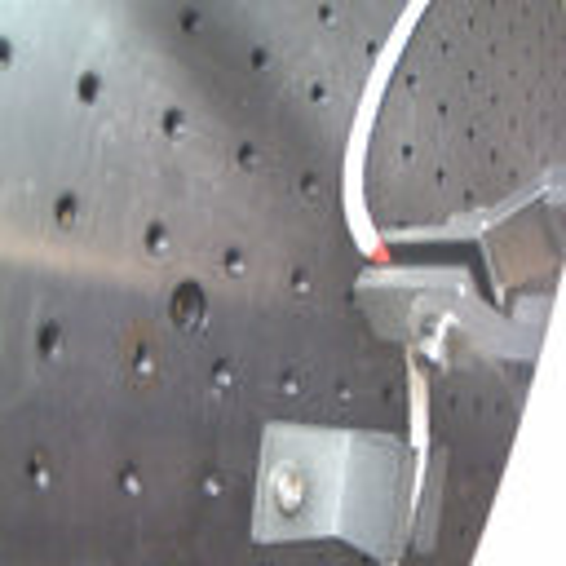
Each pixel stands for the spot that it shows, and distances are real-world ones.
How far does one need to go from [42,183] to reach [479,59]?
0.209m

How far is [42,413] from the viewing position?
102mm

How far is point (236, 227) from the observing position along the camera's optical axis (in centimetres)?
13.4

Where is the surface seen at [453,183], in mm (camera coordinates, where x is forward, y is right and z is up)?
(201, 78, 35)

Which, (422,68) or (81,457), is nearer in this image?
(81,457)

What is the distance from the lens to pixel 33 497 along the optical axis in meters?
0.100

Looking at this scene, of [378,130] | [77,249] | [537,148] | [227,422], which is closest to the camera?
[77,249]

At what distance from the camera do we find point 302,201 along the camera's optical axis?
149mm

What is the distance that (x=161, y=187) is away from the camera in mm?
121

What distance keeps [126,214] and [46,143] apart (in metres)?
0.024

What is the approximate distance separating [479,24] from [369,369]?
0.155 meters

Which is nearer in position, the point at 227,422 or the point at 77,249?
the point at 77,249

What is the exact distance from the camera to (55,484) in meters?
0.104

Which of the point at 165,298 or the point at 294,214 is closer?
the point at 165,298

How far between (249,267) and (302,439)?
0.146ft

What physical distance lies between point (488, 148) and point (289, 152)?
13.0 cm

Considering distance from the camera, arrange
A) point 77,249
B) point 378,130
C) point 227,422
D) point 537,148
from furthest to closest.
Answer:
point 537,148 > point 378,130 > point 227,422 > point 77,249

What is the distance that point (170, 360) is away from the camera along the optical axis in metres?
0.122

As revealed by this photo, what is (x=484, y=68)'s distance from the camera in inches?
8.69

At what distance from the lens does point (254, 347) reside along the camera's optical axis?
138mm

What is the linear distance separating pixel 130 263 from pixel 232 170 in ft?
0.119

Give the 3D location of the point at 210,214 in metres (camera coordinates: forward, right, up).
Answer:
(0.129, -0.020, 0.015)

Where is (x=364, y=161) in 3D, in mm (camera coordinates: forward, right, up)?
(166, 31, 34)
